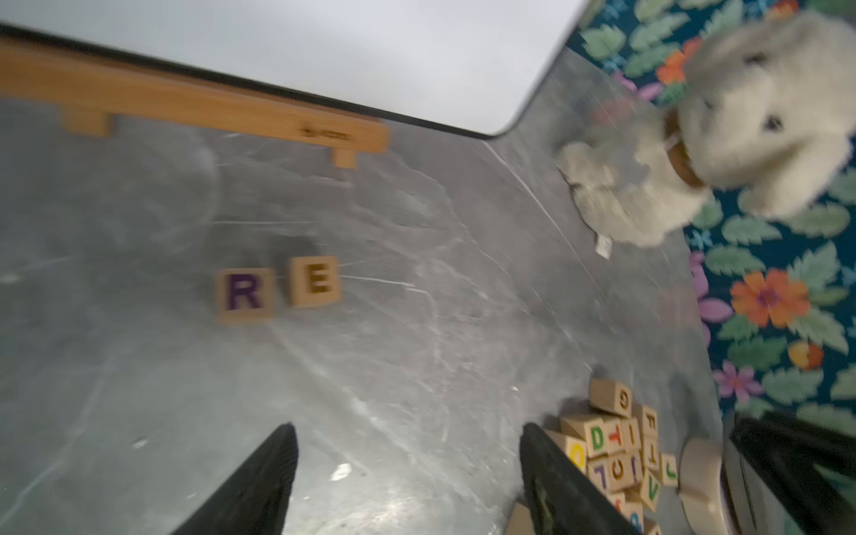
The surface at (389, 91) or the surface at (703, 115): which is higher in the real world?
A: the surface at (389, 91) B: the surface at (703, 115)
B
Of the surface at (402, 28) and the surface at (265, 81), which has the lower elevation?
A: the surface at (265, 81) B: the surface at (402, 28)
A
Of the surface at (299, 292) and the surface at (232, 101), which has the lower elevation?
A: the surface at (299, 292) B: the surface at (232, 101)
A
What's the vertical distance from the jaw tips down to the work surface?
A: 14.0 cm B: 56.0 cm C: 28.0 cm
A
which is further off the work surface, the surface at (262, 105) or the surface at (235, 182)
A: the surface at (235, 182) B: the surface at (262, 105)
B
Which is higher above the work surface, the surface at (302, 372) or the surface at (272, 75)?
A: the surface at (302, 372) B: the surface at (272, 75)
B
